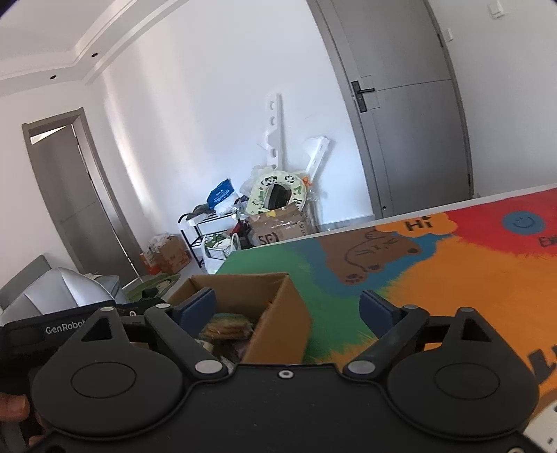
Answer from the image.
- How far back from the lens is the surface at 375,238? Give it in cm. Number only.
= 47.7
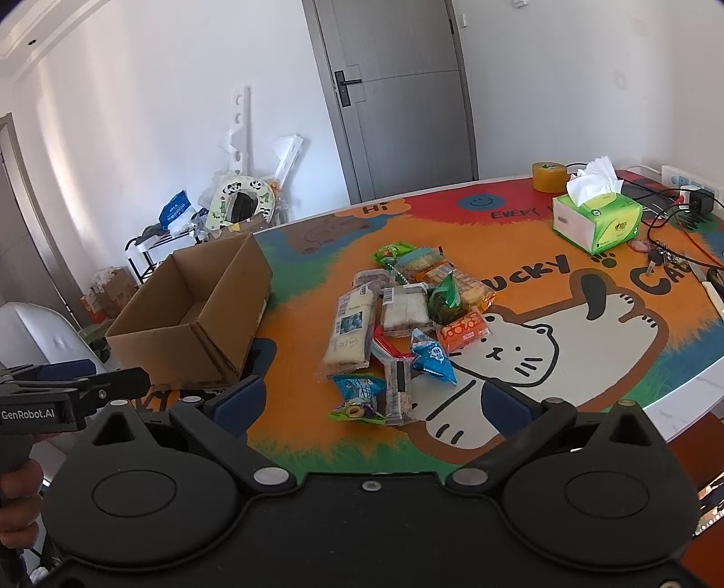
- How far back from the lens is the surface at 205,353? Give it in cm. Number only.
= 30.7
